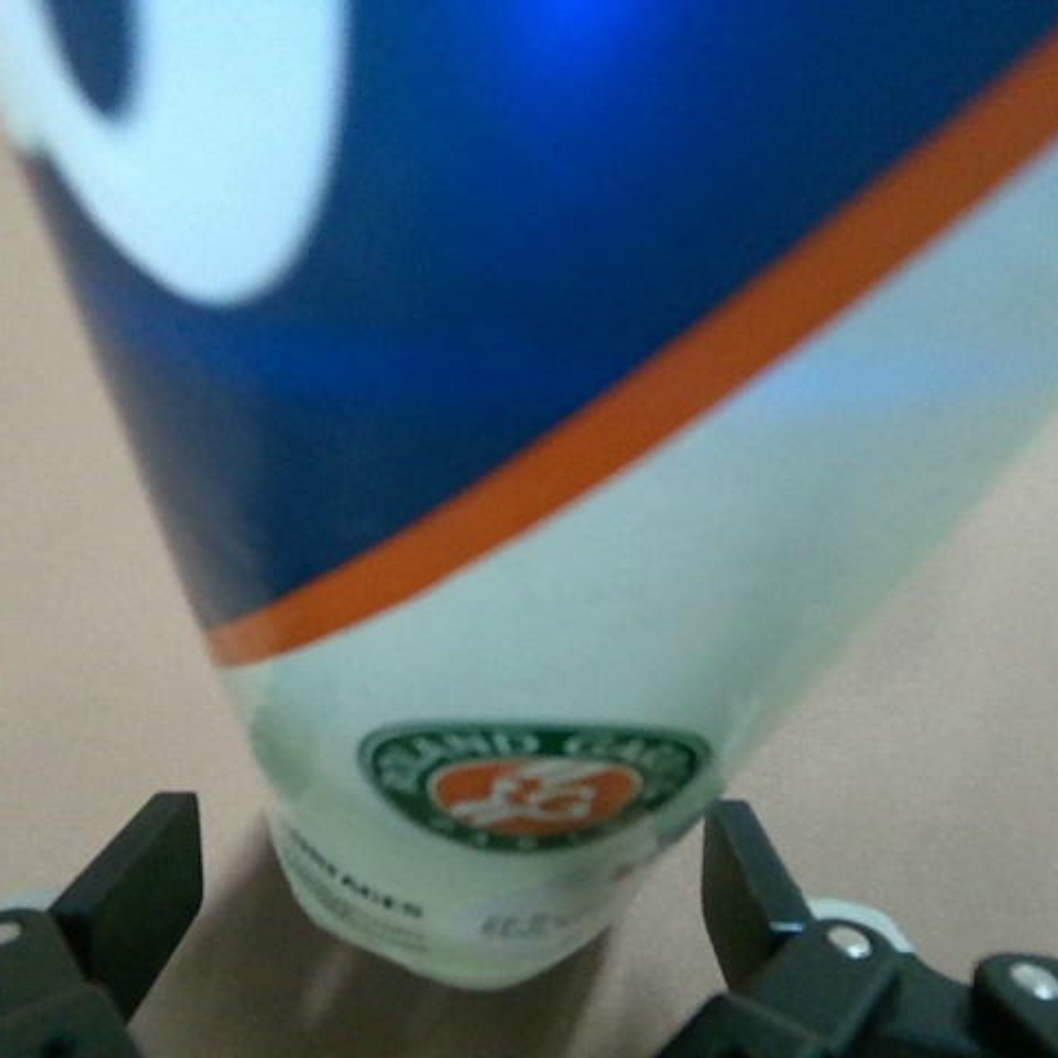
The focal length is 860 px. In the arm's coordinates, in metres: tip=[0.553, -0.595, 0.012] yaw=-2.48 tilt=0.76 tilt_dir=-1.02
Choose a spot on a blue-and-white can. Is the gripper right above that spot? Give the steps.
Blue-and-white can: at (549, 439)
Spot straight below the gripper: (455, 861)
Gap right in the picture: about 0.005 m
Gap up in the picture: about 0.014 m
Picture right, in the arm's axes = (cos(yaw), sin(yaw)) = (cos(-2.48), sin(-2.48)) = (-0.789, -0.614)
Picture up, in the arm's axes = (-sin(yaw), cos(yaw)) = (0.614, -0.789)
Move = gap right * picture right + gap up * picture up = 0.005 * (-0.789, -0.614) + 0.014 * (0.614, -0.789) = (0.005, -0.014) m
New position = tip + move = (0.553, -0.595) + (0.005, -0.014) = (0.558, -0.609) m
Distance to move = sqrt(0.005^2 + (-0.014)^2) = 0.015 m
Lined up (within 0.02 m)? 0.015 < 0.02, so yes
